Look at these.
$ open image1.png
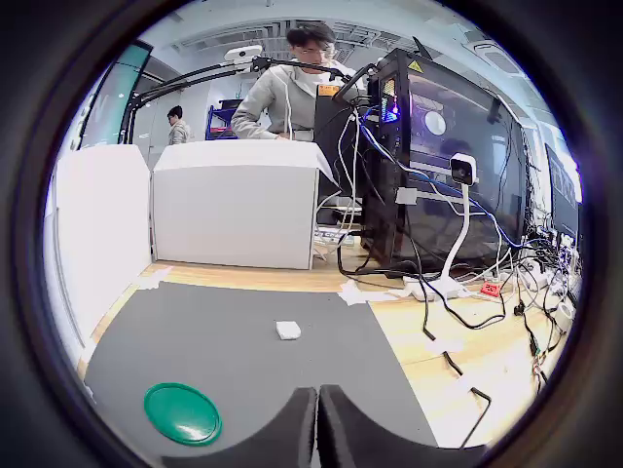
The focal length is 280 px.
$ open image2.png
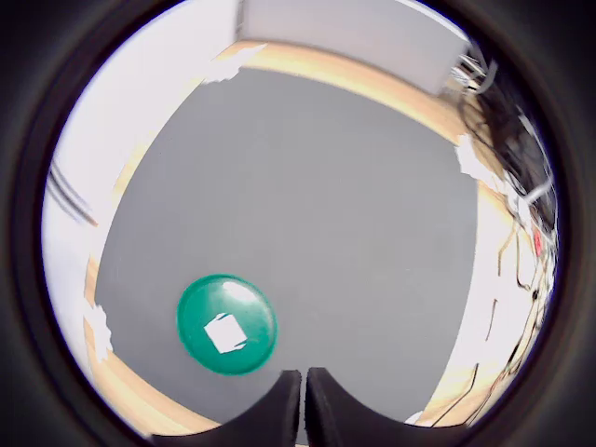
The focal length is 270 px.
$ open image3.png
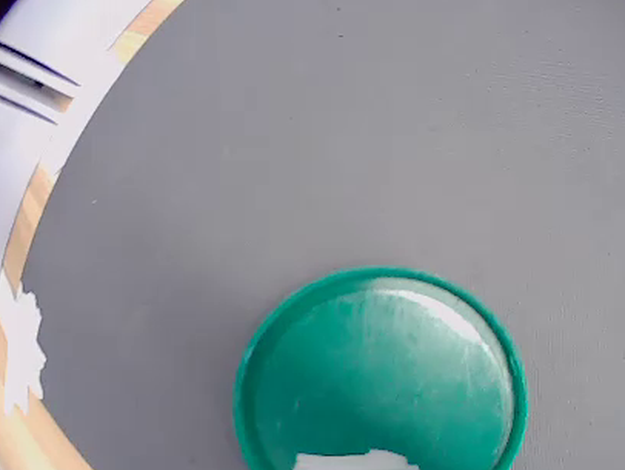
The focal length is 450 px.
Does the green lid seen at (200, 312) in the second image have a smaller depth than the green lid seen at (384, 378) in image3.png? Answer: no
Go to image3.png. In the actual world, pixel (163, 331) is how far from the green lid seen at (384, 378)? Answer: about 74 mm
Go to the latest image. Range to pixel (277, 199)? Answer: about 134 mm
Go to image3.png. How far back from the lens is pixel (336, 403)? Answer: about 117 mm
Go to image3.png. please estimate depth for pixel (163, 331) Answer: about 136 mm
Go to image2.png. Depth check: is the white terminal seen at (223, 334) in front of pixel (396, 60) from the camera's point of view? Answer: yes
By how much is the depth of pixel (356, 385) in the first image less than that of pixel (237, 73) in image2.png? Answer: 36 mm
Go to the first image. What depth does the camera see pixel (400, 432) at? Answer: about 161 mm
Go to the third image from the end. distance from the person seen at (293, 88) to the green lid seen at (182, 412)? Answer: about 964 mm
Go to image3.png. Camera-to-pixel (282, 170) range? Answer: about 135 mm
